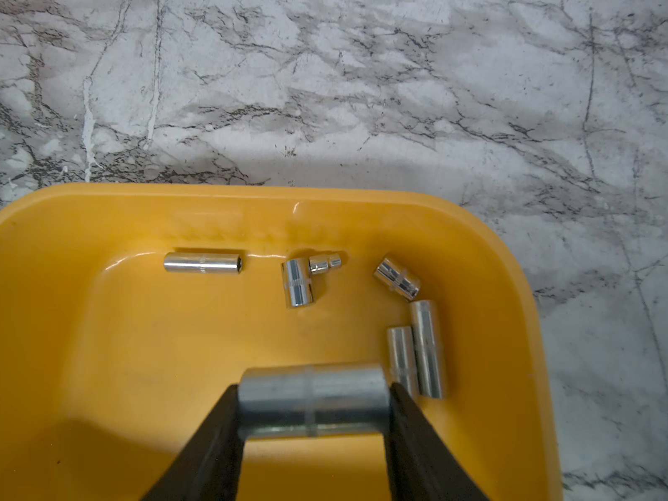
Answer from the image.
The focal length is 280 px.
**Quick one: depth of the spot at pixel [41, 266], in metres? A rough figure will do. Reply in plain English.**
Along the camera's viewing axis, the spot at pixel [41, 266] is 0.13 m out.

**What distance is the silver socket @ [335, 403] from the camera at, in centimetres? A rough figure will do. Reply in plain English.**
The range from the camera to the silver socket @ [335, 403] is 8 cm.

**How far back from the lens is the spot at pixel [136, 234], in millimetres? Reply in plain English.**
The range from the camera to the spot at pixel [136, 234] is 157 mm.

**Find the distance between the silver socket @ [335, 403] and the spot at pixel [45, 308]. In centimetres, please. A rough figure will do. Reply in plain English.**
Measured in 3D, the distance from the silver socket @ [335, 403] to the spot at pixel [45, 308] is 17 cm.

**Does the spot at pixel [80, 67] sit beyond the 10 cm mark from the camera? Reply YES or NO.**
YES

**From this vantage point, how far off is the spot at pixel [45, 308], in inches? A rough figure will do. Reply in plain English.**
Seen from the camera, the spot at pixel [45, 308] lies at a depth of 6 in.

